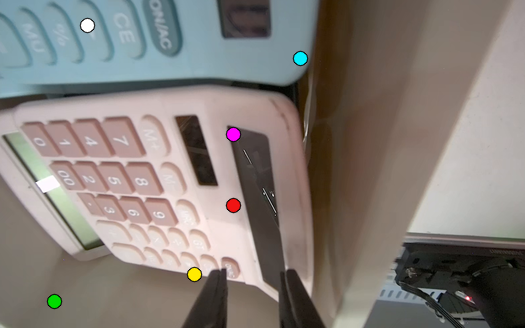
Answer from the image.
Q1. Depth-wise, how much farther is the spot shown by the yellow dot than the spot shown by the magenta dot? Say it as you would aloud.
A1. eight centimetres

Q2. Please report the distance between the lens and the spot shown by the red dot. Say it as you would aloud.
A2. eleven centimetres

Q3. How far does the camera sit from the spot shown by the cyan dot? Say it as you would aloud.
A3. seven centimetres

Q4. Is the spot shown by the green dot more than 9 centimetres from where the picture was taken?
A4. yep

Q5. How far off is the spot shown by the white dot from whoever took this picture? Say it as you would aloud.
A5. eight centimetres

